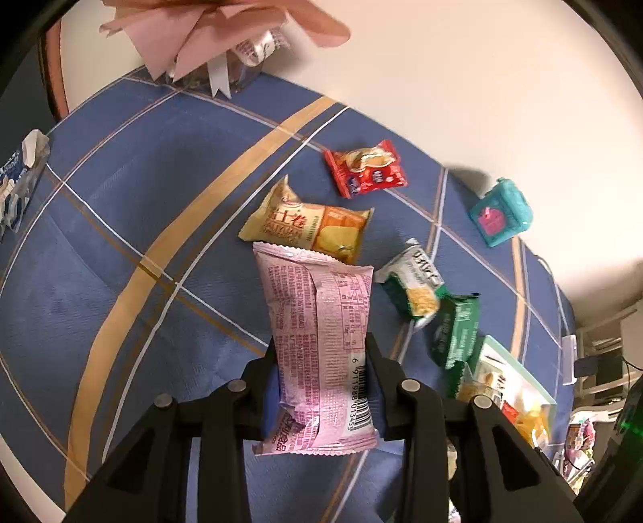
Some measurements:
For the point at x=393, y=448 and the point at x=132, y=389, whose distance to the camera is larger?
point at x=393, y=448
Checking: how far is the point at x=331, y=362 from my camera right now? Give it in centimeters. Digits only.
10.2
Distance of the point at x=398, y=337 from camera < 40 centimetres?
Yes.
the depth at the point at x=223, y=367? Give it in centimeters. Digits only.
16.7
